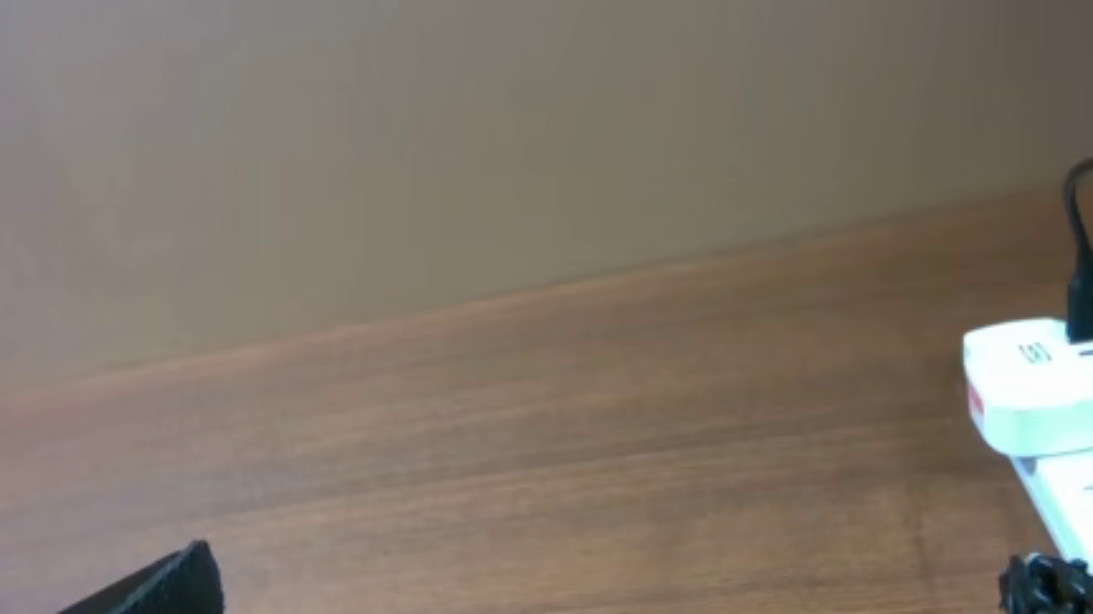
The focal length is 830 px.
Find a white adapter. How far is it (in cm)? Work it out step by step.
Pixel: (1063, 397)
Endpoints: (1066, 338), (1066, 450)
Span in the image = 450 − 338 = 112 px
True span ≈ 4.4 cm
Depth = focal length × true span / span in the image = 830 × 4.4 / 112 = 32.6 cm
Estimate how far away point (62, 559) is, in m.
0.469
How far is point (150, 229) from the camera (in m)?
0.646
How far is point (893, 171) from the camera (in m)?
0.596
